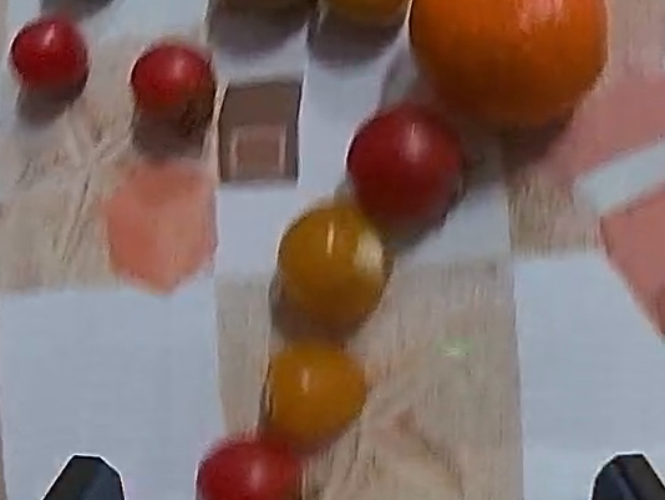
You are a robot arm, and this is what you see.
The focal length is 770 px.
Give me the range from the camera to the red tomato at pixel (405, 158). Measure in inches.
5.7 in
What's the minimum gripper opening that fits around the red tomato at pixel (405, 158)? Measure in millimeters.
22 mm
